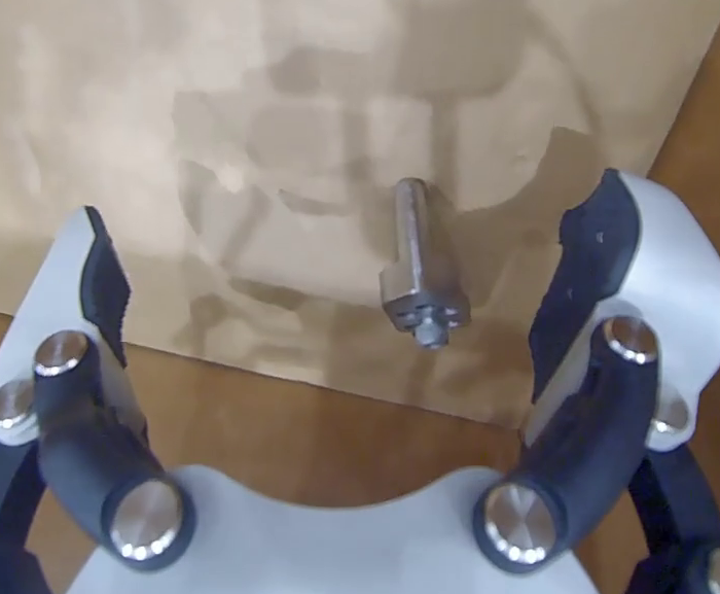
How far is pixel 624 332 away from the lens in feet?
0.253

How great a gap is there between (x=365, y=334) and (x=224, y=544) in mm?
127

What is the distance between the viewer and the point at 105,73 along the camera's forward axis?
0.446 ft

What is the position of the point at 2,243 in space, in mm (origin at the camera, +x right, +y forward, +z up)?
(-136, 180, 19)

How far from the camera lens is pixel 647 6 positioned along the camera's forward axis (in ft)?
0.367

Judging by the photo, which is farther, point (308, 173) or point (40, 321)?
point (308, 173)

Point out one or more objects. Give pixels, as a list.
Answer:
- square flange [425, 270]

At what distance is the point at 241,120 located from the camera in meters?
0.142

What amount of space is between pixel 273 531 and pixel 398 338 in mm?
126

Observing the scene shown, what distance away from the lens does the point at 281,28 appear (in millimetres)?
123

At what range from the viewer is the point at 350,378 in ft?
0.668

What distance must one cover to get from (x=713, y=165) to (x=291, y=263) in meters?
0.129

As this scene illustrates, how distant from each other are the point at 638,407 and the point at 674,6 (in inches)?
4.18

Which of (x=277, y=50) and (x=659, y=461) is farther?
(x=277, y=50)

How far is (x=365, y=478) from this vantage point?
184 mm

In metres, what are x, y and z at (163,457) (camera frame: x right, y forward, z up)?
(-0.066, 0.175, -0.053)

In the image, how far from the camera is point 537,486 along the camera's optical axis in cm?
6.7

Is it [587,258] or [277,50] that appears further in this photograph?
[277,50]
